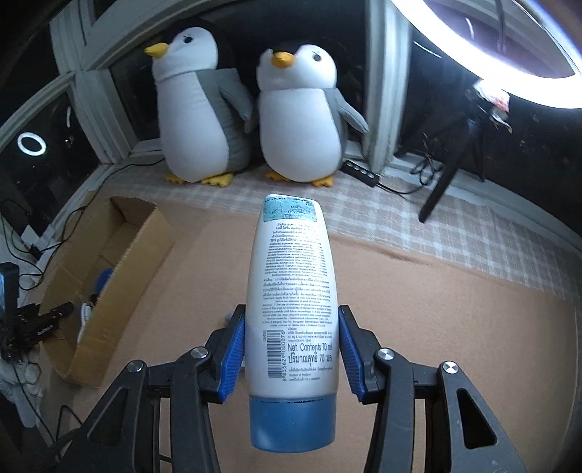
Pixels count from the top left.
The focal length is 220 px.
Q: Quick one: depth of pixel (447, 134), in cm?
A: 22
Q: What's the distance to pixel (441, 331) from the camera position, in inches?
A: 7
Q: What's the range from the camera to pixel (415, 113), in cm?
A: 25
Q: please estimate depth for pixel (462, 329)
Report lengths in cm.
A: 19
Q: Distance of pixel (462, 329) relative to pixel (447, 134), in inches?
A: 10
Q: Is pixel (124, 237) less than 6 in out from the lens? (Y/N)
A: N
